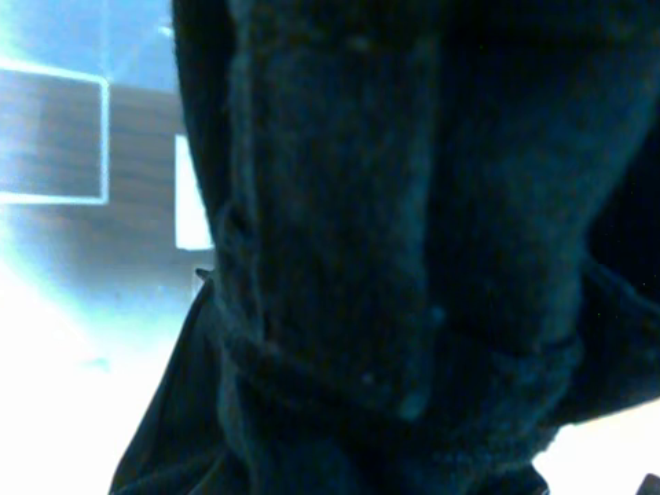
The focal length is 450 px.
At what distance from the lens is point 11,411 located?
0.24 metres

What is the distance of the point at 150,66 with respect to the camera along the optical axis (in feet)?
0.84

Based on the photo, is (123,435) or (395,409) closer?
(395,409)

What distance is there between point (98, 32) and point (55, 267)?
0.433ft

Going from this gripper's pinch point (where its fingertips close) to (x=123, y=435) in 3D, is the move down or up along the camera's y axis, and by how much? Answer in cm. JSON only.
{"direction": "down", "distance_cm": 8.4}

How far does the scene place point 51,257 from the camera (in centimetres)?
24.1

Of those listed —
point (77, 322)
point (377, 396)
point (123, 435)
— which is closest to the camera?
point (377, 396)

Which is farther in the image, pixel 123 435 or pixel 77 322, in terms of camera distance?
pixel 123 435

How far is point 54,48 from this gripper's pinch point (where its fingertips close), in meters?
0.24

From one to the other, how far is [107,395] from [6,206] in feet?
0.41

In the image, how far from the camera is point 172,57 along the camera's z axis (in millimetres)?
263

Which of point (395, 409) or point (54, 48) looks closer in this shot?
point (395, 409)

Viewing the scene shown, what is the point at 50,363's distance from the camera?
0.25 metres

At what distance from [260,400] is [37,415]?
248 millimetres

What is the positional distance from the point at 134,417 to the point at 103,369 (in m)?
0.04

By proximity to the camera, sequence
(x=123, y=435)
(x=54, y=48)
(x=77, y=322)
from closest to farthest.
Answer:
(x=54, y=48) < (x=77, y=322) < (x=123, y=435)

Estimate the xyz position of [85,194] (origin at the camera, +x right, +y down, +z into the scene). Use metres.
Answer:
(-0.138, -0.030, 0.246)

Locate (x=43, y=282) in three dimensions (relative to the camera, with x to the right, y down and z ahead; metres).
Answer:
(-0.159, 0.019, 0.241)

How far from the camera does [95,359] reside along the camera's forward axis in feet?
0.86

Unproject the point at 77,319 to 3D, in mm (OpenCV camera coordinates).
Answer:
(-147, 42, 253)

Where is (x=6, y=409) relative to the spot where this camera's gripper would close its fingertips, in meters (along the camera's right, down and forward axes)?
(-0.175, 0.056, 0.144)

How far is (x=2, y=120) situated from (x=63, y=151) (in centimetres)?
3.1

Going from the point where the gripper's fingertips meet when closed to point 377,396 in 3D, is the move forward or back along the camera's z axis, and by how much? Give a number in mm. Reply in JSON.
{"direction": "back", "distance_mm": 27}

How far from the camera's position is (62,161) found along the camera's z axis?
23.7 centimetres

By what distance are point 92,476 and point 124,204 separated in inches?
6.62

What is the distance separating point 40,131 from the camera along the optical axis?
230 mm

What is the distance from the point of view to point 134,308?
0.27 m
